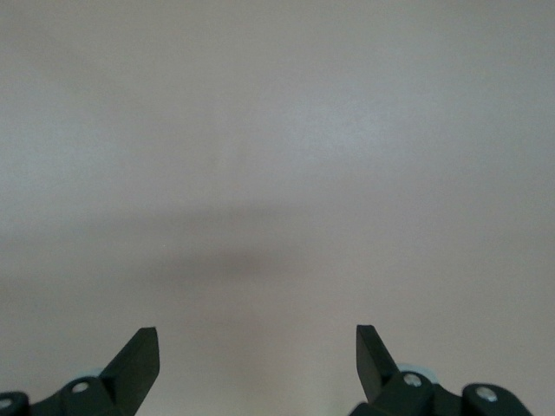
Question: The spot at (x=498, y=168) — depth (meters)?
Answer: Roughly 0.582 m.

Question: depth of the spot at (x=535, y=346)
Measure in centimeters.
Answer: Somewhere near 62.6 cm.

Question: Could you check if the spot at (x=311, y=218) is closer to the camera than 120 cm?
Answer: Yes.

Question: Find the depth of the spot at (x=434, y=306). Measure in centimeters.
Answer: It's 62.3 cm away.

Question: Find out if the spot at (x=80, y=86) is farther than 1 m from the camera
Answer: No.

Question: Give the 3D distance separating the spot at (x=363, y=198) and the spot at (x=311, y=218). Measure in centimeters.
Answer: Straight line: 10.0 cm.

